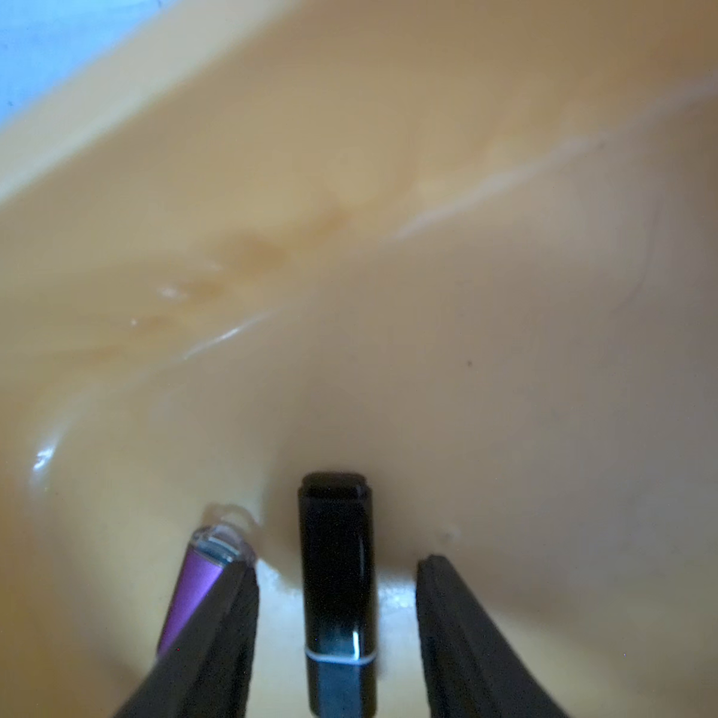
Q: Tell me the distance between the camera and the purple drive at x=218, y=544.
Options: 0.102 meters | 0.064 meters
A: 0.102 meters
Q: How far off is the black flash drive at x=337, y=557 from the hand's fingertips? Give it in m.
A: 0.006 meters
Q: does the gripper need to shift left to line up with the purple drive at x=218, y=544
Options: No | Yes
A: Yes
